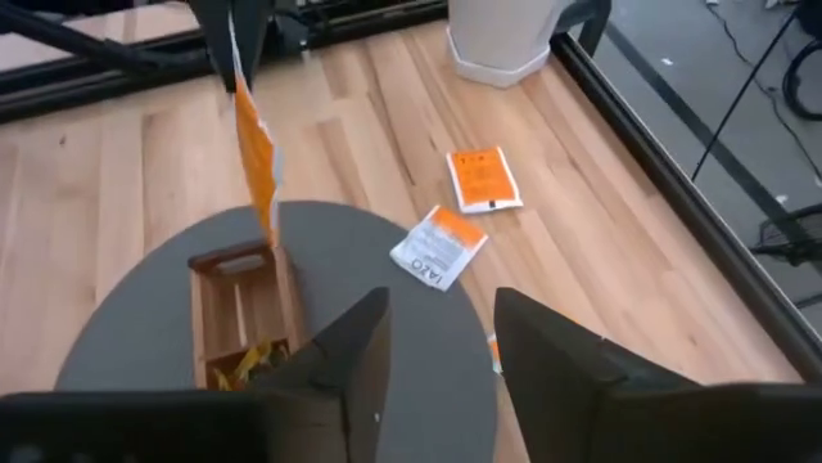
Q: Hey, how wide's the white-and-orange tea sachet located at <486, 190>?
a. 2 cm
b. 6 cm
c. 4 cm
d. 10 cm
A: b
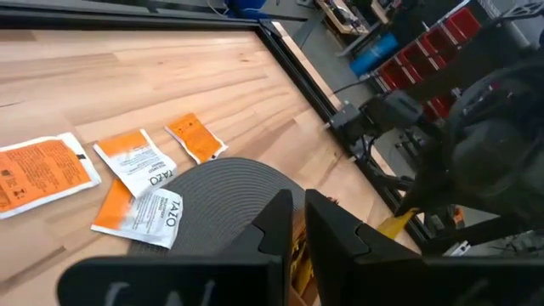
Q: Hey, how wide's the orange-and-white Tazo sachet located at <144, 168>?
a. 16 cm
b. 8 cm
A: b
